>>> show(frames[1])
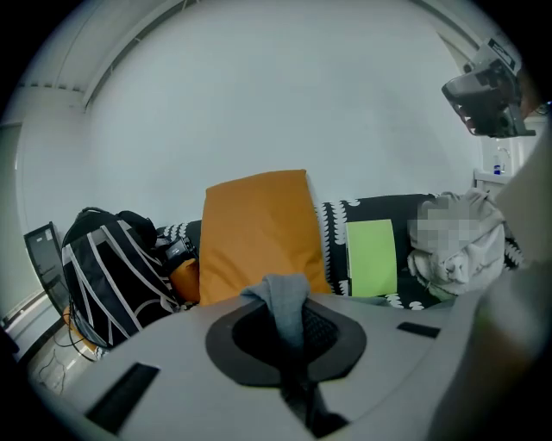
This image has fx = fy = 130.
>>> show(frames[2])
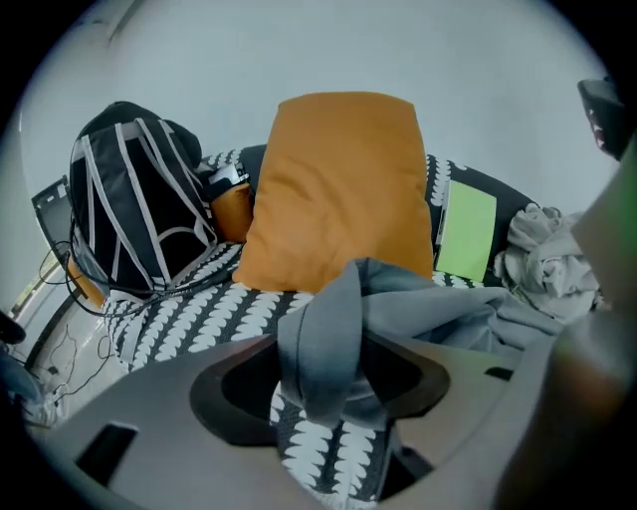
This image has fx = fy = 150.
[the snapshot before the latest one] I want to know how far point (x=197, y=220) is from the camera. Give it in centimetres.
53.9 cm.
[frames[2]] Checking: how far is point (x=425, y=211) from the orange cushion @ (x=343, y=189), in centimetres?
14.2 cm.
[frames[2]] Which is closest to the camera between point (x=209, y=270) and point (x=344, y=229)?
Point (x=344, y=229).
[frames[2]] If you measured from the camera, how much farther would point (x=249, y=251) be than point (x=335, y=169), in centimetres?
3.8 cm.
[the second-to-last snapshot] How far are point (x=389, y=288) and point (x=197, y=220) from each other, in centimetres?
77.6 cm.
